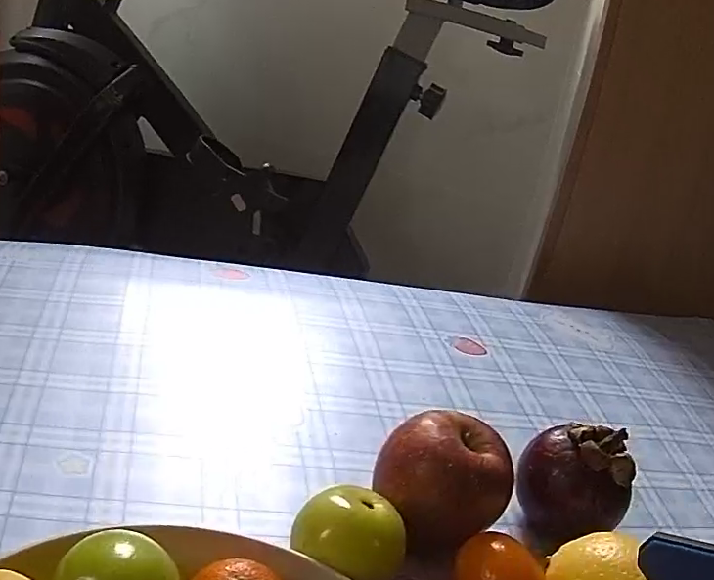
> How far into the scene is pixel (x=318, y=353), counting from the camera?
Close to 43.0 cm.
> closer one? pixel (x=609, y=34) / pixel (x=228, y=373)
That would be pixel (x=228, y=373).
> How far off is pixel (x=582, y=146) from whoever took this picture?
Close to 67.9 cm.
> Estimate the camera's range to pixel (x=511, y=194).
Approximately 124.0 cm.
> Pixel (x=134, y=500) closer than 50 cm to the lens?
yes
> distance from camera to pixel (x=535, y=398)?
Roughly 44.5 cm.
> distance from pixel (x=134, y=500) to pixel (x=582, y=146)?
Roughly 55.1 cm.
